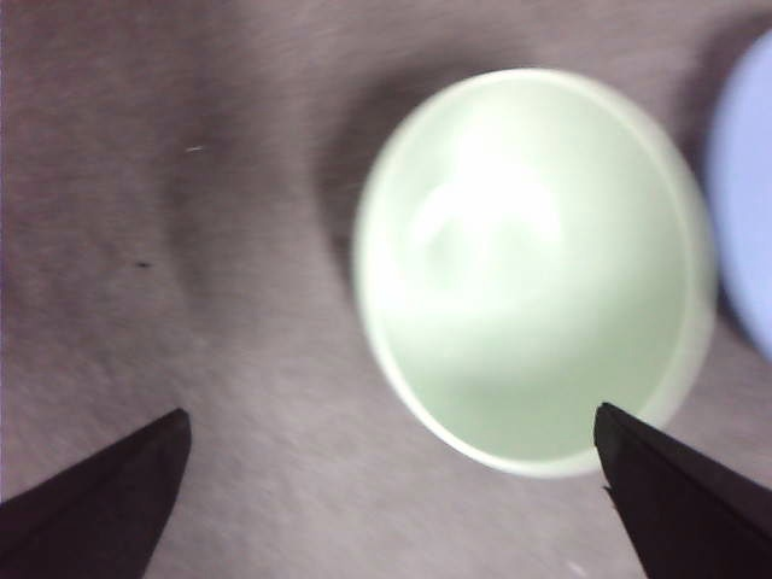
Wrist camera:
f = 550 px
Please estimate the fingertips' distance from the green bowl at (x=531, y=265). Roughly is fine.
0.14 m
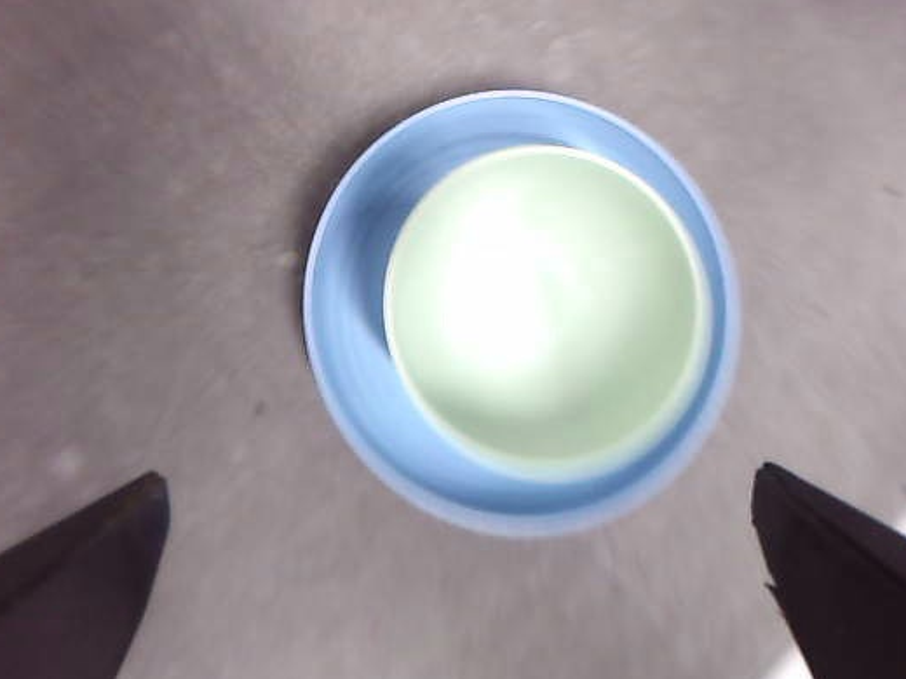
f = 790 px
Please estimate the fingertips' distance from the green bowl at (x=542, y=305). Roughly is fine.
0.26 m
